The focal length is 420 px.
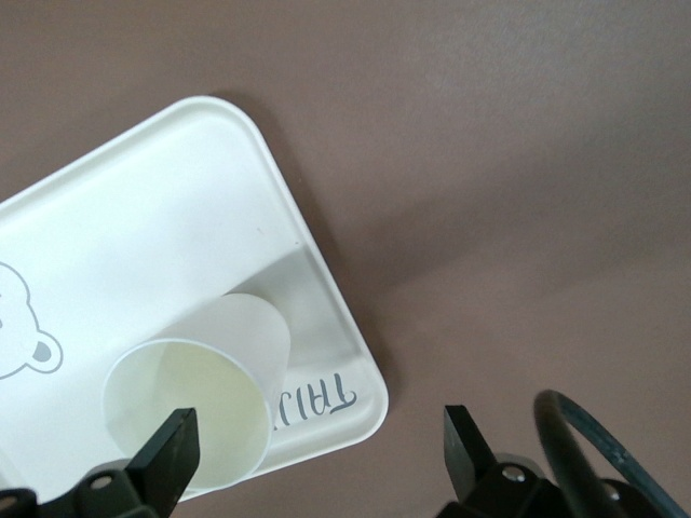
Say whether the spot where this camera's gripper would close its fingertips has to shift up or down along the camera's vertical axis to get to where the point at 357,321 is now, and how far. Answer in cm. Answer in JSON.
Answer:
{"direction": "up", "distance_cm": 2.4}

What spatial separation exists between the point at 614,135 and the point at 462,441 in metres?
0.178

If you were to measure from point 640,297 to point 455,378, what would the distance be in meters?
0.113

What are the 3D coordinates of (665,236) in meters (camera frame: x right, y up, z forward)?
(0.169, 0.013, 0.220)

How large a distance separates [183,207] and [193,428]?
0.133 metres

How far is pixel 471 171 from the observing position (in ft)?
0.725

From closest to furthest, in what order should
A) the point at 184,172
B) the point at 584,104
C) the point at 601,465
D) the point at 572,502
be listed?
the point at 572,502
the point at 584,104
the point at 184,172
the point at 601,465

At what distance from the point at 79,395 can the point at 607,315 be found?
0.336 m

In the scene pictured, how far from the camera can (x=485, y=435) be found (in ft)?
0.858

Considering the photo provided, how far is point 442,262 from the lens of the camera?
23.5cm

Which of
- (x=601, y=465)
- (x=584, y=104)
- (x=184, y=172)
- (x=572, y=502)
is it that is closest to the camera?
(x=572, y=502)

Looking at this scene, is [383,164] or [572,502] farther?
[383,164]

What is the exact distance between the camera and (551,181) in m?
0.219

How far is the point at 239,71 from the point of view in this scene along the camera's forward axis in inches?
8.60

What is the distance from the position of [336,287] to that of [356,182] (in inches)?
2.34

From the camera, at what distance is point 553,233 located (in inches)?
8.87

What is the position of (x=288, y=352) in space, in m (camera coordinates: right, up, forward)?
(-0.034, -0.053, 0.242)

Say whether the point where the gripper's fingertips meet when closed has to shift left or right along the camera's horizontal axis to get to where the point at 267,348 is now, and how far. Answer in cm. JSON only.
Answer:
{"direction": "left", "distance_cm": 2.9}

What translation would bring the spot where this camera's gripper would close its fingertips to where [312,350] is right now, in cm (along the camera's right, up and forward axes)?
(-1.1, 0.5, 9.0)

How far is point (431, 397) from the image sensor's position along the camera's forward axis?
10.16 inches

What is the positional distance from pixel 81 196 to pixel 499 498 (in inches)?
10.05

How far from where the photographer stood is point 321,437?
26.6 centimetres

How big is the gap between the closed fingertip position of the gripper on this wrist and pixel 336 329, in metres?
0.087

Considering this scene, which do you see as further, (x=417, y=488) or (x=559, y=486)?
(x=417, y=488)

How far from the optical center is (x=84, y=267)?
0.827 feet

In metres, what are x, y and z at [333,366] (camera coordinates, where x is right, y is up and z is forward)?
(-0.009, -0.065, 0.255)

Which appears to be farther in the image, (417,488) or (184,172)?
(417,488)
